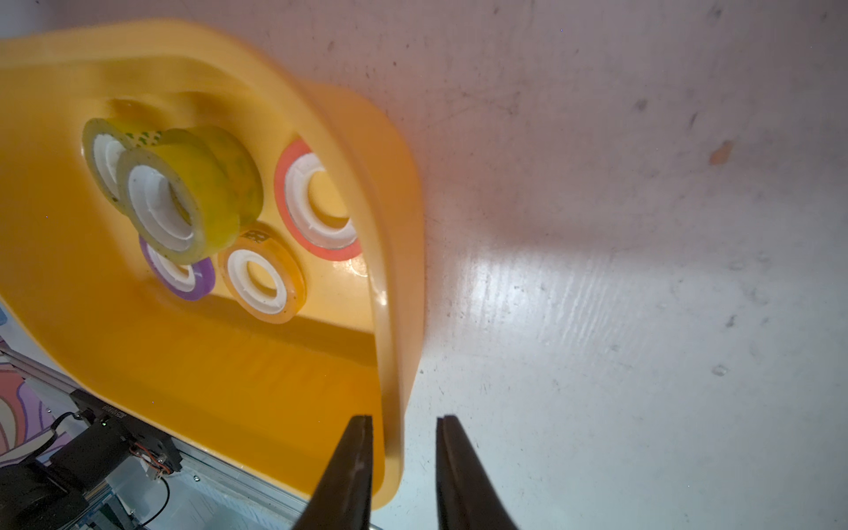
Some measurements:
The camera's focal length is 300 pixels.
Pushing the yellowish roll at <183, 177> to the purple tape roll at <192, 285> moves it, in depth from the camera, farther
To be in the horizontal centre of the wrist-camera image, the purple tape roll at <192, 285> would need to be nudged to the right.
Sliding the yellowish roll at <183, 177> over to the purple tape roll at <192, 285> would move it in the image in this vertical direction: down.
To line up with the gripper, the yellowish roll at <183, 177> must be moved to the right in this image.
